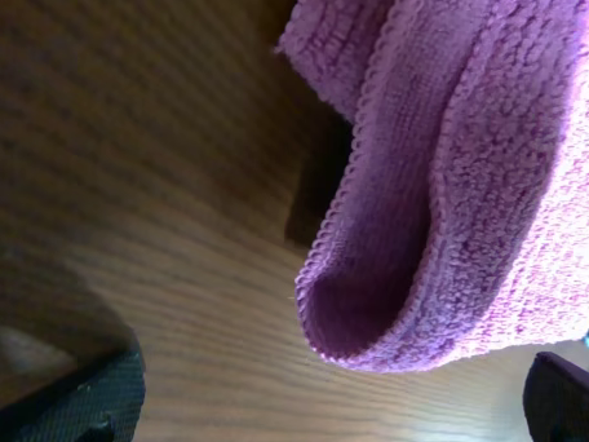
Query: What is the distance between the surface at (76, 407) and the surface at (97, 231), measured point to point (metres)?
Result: 0.032 metres.
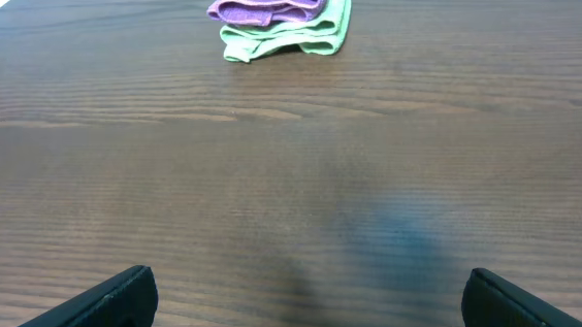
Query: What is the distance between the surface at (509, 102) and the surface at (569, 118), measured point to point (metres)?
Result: 0.047 metres.
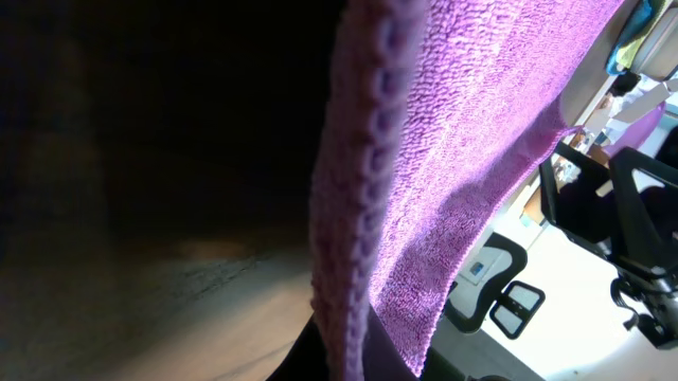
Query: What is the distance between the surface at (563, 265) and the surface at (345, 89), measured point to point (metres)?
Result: 2.400 metres.
